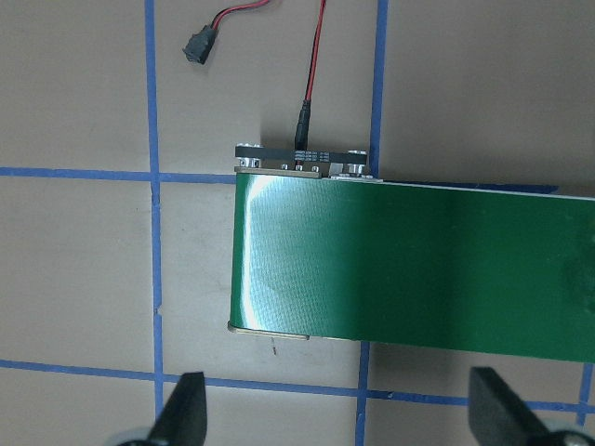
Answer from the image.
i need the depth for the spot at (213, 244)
roughly 47.6 cm
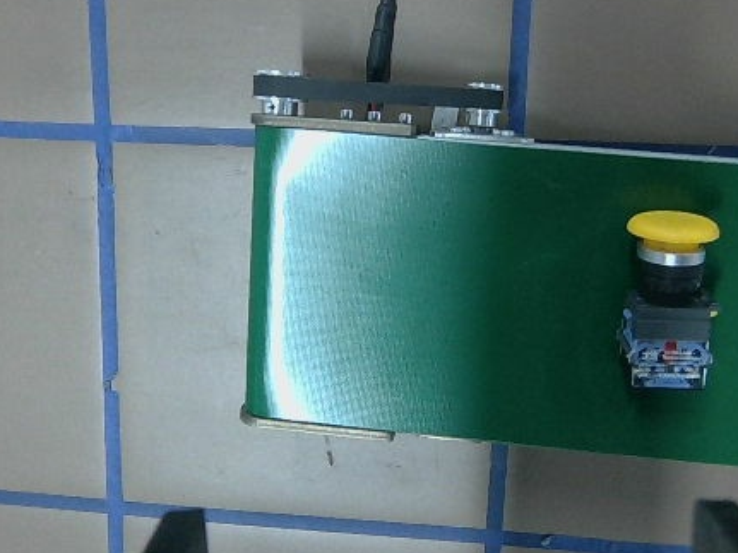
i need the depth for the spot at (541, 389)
roughly 38.9 cm
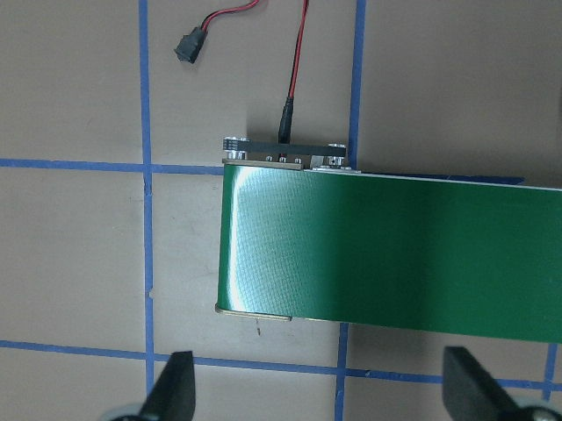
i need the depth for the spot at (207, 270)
roughly 48.6 cm
